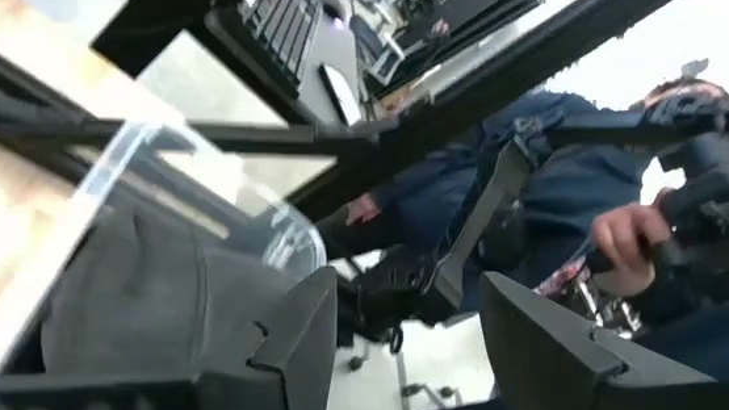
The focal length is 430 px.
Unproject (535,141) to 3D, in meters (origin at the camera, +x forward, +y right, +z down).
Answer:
(0.592, 0.240, -0.089)

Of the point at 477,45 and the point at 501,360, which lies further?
the point at 477,45

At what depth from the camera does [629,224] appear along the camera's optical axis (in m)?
0.40

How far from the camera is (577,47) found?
0.33 m

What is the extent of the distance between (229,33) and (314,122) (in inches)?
7.29

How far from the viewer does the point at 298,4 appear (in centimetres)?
85.0

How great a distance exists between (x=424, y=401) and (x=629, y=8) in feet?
7.60

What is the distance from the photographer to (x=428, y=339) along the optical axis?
2669mm

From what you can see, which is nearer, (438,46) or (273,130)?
(273,130)

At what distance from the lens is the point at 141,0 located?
619 millimetres

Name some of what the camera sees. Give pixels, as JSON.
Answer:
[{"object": "dark olive cap", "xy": [135, 289]}]

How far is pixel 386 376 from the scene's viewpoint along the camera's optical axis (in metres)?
2.14

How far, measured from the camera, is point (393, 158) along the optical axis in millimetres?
389

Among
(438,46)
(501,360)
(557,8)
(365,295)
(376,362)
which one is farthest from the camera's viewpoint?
(438,46)

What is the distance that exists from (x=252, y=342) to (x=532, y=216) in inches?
36.41

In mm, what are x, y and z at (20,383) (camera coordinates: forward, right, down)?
(36, -29, 15)

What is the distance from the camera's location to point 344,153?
38.6cm

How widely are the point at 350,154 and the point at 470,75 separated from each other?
123mm
